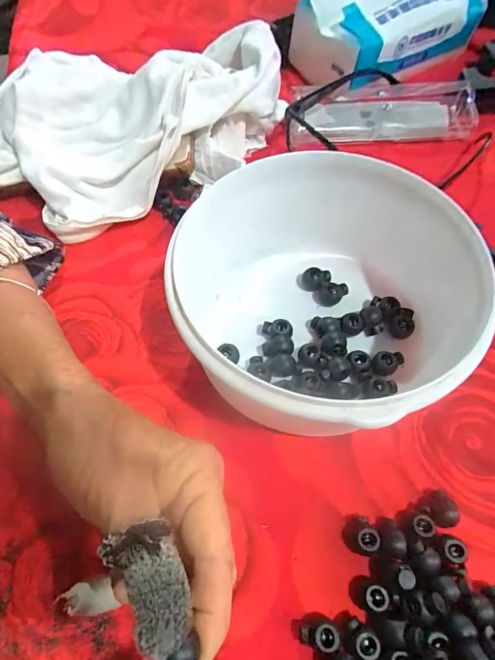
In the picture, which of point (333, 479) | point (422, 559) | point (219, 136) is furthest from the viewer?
point (219, 136)

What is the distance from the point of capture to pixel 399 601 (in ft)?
0.601

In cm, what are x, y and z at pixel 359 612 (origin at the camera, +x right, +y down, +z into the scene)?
(5.7, 14.5, 18.6)

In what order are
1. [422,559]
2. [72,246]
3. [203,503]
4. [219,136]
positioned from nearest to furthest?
[203,503] < [422,559] < [72,246] < [219,136]

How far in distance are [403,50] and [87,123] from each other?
0.285 metres

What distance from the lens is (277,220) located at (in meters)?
0.280

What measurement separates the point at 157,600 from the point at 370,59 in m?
0.441

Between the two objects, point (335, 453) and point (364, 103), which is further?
point (364, 103)

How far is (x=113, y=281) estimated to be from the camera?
288 mm

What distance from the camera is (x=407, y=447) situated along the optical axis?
0.235 meters

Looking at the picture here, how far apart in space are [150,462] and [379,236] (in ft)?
0.683

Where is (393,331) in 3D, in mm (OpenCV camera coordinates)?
(97, 3, 270)

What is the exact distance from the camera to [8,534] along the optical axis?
7.60 inches

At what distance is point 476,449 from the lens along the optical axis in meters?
0.237

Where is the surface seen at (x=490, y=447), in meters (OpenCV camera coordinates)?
(0.146, 0.072, 0.238)

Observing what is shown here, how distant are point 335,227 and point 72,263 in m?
0.192

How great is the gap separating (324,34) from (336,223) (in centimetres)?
22.1

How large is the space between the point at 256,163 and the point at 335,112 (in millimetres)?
193

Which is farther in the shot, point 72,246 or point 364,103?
point 364,103

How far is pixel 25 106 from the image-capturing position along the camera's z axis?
0.322 m

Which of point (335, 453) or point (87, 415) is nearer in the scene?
point (87, 415)

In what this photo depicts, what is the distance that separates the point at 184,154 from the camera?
32.2 centimetres

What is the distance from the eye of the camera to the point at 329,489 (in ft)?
0.729
